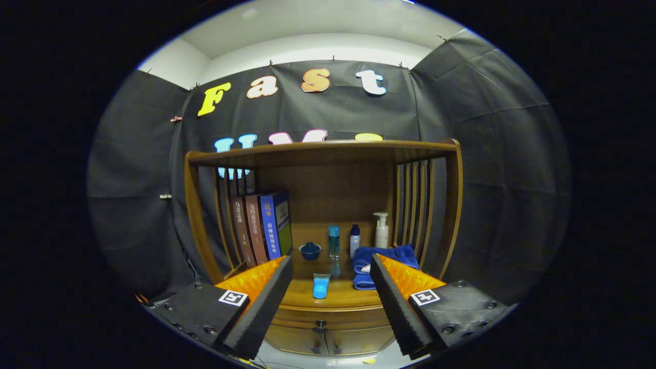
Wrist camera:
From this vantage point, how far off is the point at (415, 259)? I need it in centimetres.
Maybe 37.3 cm.
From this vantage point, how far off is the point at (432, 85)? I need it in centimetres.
Maybe 75.4 cm.
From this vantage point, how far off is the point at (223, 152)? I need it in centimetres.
Maybe 25.0 cm.
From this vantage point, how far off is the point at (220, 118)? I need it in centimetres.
Maybe 84.5 cm.
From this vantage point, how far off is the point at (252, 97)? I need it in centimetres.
Maybe 85.6 cm.
